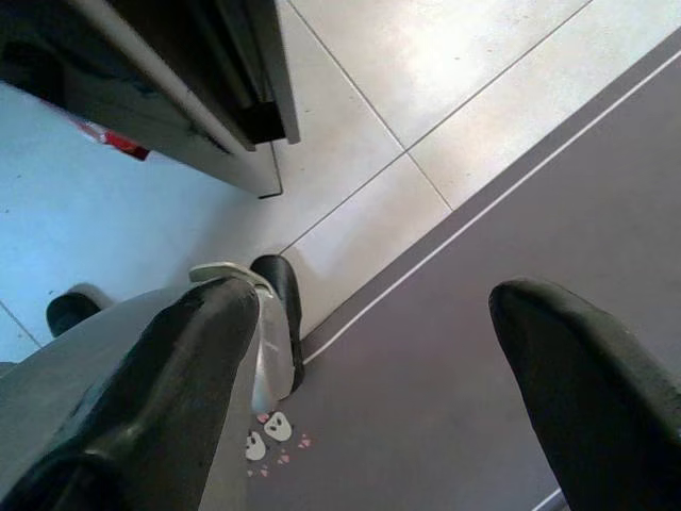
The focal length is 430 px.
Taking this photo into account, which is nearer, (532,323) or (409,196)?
(532,323)

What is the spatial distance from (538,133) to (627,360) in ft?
2.092

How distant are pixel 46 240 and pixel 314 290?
378 millimetres

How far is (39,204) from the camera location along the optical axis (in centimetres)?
58.5

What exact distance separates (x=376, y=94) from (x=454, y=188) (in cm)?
17.6

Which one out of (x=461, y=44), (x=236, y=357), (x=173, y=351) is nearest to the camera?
(x=173, y=351)

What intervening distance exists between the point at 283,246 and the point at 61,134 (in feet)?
1.068

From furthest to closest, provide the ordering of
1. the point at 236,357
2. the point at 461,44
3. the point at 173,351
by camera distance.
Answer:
the point at 461,44 → the point at 236,357 → the point at 173,351

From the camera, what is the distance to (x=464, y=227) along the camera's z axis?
62.4cm

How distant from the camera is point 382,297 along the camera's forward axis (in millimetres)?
623

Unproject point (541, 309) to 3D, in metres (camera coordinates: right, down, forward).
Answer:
(0.038, 0.011, 0.082)

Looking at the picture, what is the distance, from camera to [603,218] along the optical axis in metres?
0.608

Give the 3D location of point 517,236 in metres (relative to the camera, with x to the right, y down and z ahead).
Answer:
(0.254, -0.020, 0.617)

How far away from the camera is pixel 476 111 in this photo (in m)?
0.620

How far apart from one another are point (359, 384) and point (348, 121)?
37.7cm

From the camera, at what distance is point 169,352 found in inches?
2.61

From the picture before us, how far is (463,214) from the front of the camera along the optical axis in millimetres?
626

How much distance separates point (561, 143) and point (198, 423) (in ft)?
2.205

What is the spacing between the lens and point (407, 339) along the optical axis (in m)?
0.620

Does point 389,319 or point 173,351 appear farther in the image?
point 389,319

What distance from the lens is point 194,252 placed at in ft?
2.024

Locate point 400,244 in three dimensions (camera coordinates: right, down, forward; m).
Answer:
(0.088, -0.009, 0.632)
